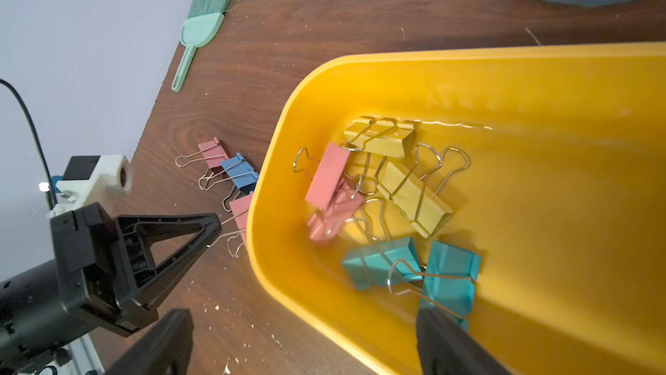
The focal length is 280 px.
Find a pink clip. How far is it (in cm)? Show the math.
Location: (336, 156)
Edge pixels: (315, 205), (339, 146)
Size in the image = √((339 − 315)² + (205 − 146)²) = 64 px
True size ≈ 5.1 cm
Distance = focal length × true size ÷ size in the image = 280 × 5.1 ÷ 64 = 22.3 cm
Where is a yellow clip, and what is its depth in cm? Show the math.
Location: (383, 137)
Edge pixels: (344, 132), (411, 140)
Size in the image = √((411 − 344)² + (140 − 132)²) = 67 px
True size ≈ 5.4 cm
Distance = focal length × true size ÷ size in the image = 280 × 5.4 ÷ 67 = 22.6 cm
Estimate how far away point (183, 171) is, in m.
0.416
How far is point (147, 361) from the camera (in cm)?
7.0
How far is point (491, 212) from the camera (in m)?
0.182
